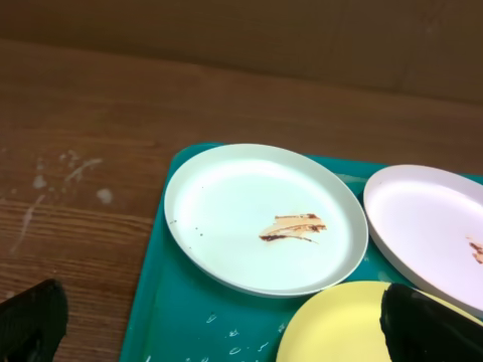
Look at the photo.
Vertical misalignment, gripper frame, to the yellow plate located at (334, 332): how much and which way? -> To line the gripper up with the yellow plate in its own frame, it must move 0.125 meters down.
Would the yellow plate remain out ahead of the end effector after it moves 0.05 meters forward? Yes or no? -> yes
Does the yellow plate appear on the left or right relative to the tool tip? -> In this image, the yellow plate sits on the gripper's right.
